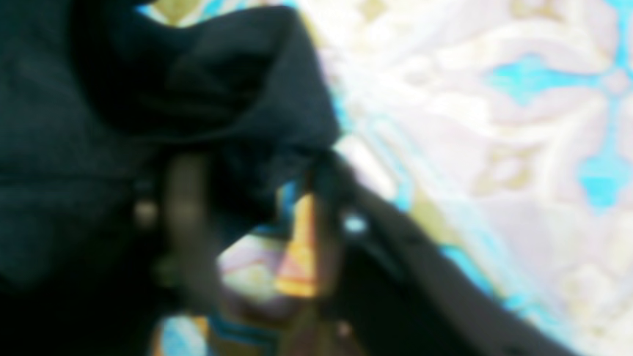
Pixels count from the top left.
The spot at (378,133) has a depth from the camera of 102 mm.
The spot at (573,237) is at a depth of 98 mm.
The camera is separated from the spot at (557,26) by 100 mm.
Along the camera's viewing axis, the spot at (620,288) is 98 mm out.
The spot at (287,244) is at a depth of 97 mm.
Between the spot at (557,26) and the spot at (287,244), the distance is 78 mm.
